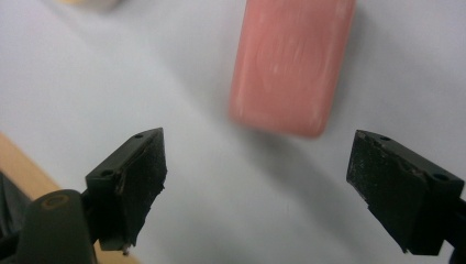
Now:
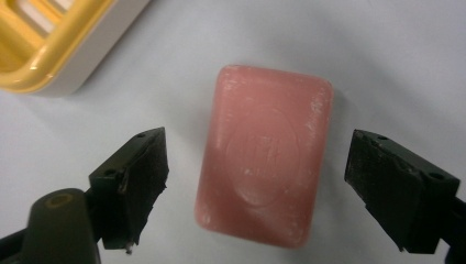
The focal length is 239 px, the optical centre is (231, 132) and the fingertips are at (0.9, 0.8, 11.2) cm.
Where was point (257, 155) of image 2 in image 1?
[285, 54]
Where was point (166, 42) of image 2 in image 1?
out of view
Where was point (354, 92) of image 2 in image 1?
[377, 6]
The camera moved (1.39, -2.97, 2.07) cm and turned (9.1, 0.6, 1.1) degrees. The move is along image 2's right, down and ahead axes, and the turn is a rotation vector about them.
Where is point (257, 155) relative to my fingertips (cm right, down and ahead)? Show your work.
In image 1: (285, 54)
Lens distortion: small
With the camera's turn undone = (285, 54) rotated by (-9.1, -0.6, -1.1) degrees = (279, 93)
Parallax in y = 93 - 155 = -62 px
Pixels from centre = 93 - 132 = -39 px
Depth = (focal length · move down - pixels from centre · move ahead) / parallax = (239 · (-2.97) - (-39) · 2.07) / (-62) = (-709.83 - (-80.73)) / (-62) = -629.1 / (-62) = 10.1 cm
Right of the camera = (x - centre x) · depth / focal length = (257 - 231) · 10.1 / 239 = 1.1 cm
Down from the camera = (y - centre y) · depth / focal length = (155 - 132) · 10.1 / 239 = 1.0 cm
From the fingertips = (right, down, depth) - fingertips = (1.1, 1.0, 10.1) - (0.9, 0.8, 11.2) = (0.2, 0.2, -1.1) cm
If I closed now, would that point be between the fingertips? yes
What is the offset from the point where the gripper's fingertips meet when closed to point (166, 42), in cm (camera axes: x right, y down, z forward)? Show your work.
In image 1: out of view, so can't triangulate
Depth by eye ≈ 13.7 cm
Right of the camera = (x - centre x) · depth / focal length = (166 - 231) · 13.7 / 239 = -3.7 cm
Down from the camera = (y - centre y) · depth / focal length = (42 - 132) · 13.7 / 239 = -5.2 cm
From the fingertips = (right, down, depth) - fingertips = (-3.7, -5.2, 13.7) - (0.9, 0.8, 11.2) = (-4.6, -6.0, 2.5) cm
If I closed now, would that point be between the fingertips? no
